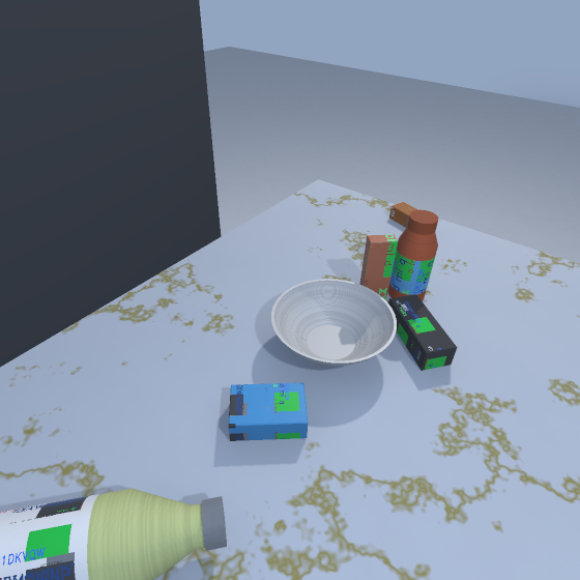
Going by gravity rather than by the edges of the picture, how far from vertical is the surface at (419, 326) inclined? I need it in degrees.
90 deg

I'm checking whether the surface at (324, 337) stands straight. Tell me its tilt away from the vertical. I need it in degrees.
90 deg

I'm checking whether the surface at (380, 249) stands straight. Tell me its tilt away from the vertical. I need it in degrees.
0 deg

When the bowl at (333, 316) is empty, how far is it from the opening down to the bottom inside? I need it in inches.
1.4 in

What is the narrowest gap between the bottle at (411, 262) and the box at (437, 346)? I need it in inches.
0.5 in

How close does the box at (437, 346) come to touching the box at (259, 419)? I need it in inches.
4.8 in

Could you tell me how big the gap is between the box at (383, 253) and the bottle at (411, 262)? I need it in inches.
0.3 in

